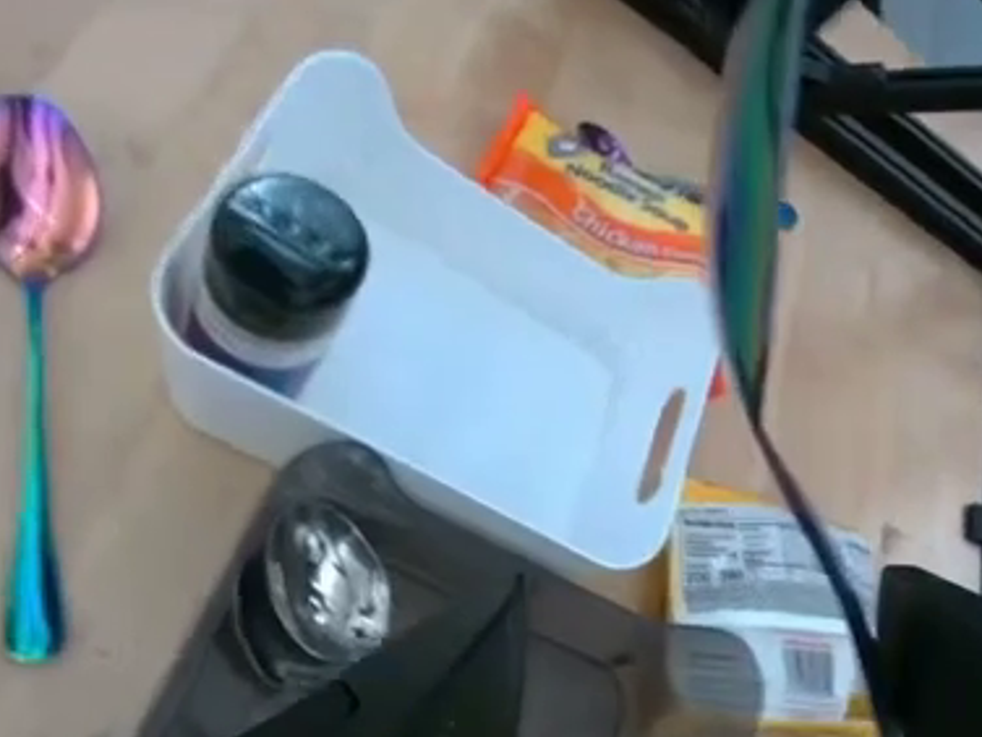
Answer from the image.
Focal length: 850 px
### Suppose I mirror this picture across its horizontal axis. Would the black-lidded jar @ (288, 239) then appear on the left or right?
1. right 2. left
2

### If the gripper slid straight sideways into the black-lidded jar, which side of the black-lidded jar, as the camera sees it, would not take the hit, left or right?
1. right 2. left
2

